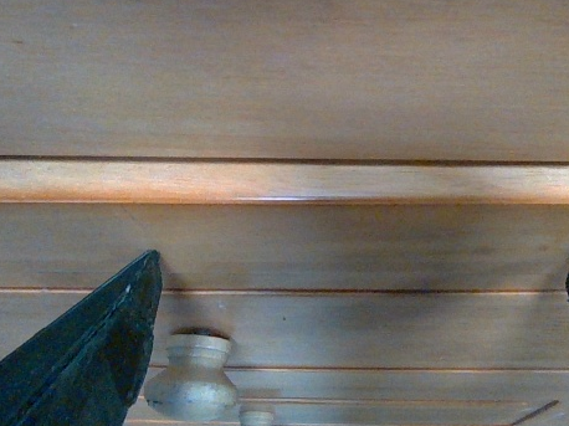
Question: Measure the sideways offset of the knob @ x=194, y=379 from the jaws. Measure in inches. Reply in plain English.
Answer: The horizontal offset in the image from the tool tip to the knob @ x=194, y=379 is 1.5 in to the left.

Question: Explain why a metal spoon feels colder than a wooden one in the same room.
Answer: Metal conducts heat away from your hand faster than wood does, so it feels colder even at the same temperature.

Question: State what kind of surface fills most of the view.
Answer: Most of the view is smooth, light brown wood, apparently the front of a piece of furniture.

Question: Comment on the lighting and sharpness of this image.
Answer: The light is uneven, with a bright ledge and dimmer, shadowed wood below it, and the picture is somewhat soft and grainy.

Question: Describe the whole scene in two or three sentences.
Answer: The view is a close-up of a pale wooden piece of furniture that looks like a set of drawers, with horizontal edges and grooves running across it. A rounded wooden knob sticks out near the bottom left, with part of another one below it. A dark, pointed gripper finger reaches in from the lower left, and a bit of something dark shows at the right edge.

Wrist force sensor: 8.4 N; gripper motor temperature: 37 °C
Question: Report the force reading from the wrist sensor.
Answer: 8.4 N

